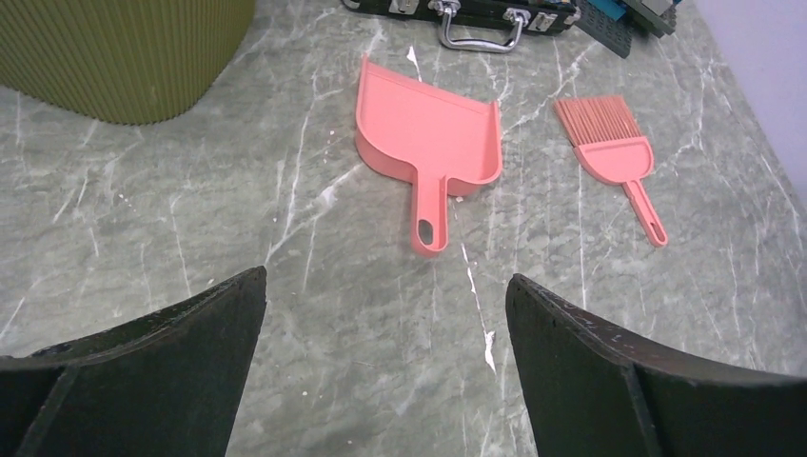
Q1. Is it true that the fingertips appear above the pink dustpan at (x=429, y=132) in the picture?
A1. no

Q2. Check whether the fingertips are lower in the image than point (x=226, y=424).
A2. no

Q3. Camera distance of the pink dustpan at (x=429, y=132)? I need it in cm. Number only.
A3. 39.2

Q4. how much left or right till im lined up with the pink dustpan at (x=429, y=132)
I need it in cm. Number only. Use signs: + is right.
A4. +3.0

